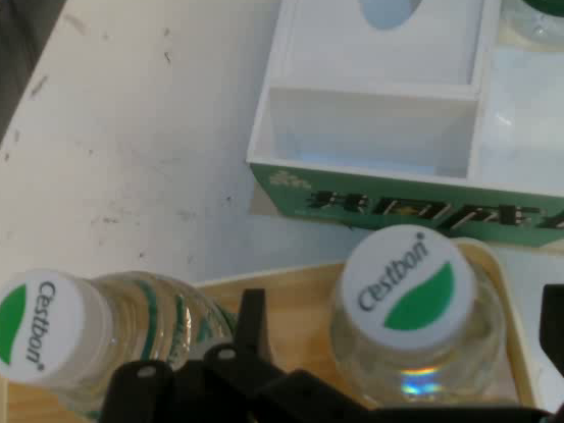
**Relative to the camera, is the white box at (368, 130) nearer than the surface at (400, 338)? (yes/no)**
No

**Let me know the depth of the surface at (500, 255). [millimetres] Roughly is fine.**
337 mm

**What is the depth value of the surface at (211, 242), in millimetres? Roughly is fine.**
382 mm

